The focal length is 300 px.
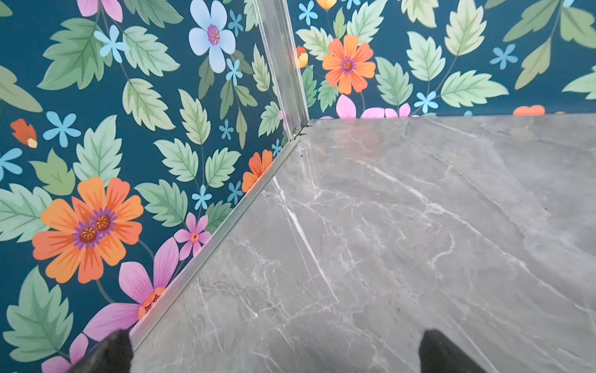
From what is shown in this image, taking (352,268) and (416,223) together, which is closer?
(352,268)

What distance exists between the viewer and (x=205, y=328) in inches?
10.08

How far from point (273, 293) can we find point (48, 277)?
199mm

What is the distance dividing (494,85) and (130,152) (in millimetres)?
464

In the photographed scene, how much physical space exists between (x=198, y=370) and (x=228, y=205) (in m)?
0.229

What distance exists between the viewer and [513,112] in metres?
0.416

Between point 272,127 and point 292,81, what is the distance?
3.49 inches

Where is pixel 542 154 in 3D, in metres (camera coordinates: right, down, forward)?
(0.254, -0.031, 0.323)

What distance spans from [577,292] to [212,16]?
1.466 ft

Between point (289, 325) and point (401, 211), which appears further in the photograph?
point (401, 211)

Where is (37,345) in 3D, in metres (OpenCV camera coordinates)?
(-0.227, 0.129, 0.247)

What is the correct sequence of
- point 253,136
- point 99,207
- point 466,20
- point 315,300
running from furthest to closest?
point 253,136
point 466,20
point 99,207
point 315,300

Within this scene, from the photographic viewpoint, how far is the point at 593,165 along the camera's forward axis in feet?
0.977

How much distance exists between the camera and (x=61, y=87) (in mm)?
246

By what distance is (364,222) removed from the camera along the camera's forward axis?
308 millimetres

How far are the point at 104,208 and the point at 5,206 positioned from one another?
0.076 metres

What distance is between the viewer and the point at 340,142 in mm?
441

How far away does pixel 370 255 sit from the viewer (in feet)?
0.898

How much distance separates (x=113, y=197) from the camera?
29.3 centimetres

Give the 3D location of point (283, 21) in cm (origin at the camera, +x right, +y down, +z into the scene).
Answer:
(-2.6, -25.7, 48.4)

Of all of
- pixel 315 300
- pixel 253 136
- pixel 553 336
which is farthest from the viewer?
pixel 253 136

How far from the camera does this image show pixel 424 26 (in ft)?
1.332
